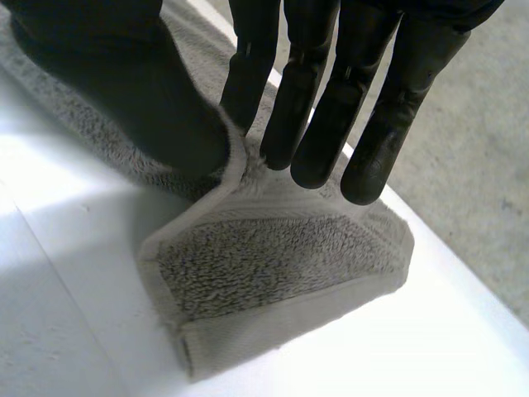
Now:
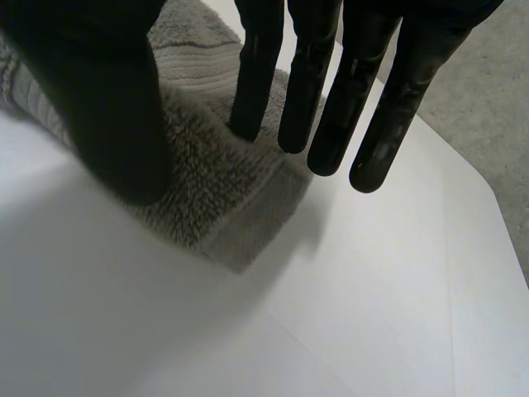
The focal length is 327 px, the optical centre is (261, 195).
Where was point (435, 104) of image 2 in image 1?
[499, 271]
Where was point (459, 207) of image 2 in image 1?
out of view
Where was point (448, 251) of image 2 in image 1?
out of view
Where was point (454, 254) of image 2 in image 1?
out of view
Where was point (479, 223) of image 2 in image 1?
out of view
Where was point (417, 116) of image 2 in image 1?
[478, 279]
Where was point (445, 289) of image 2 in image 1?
out of view
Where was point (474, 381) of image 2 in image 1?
out of view
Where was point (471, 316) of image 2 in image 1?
out of view
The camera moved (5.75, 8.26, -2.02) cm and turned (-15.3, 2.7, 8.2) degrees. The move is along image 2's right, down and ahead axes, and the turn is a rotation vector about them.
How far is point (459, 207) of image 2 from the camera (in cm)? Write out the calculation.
Match in image 1: out of view, so can't triangulate
Depth by eye ≈ 38.3 cm
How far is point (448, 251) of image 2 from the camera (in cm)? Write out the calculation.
Match in image 1: out of view, so can't triangulate
Depth by eye ≈ 28.7 cm
